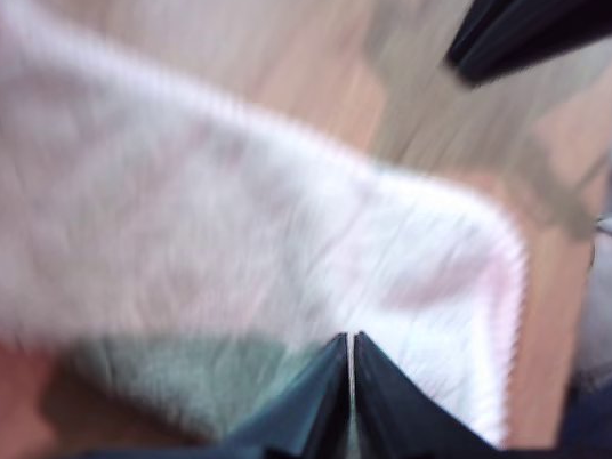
Does the tea towel at 244,242 fall at a range of less than 500 mm from the camera? True or false? true
Along the viewing direction, how far away is point 324,272, in mm? 207
Could you check which is nearer to the camera, point 21,279 or point 352,164? point 21,279
How far is point 418,332 from point 324,272, in mm? 43
How far back from the lens is point 254,71, in mm? 266
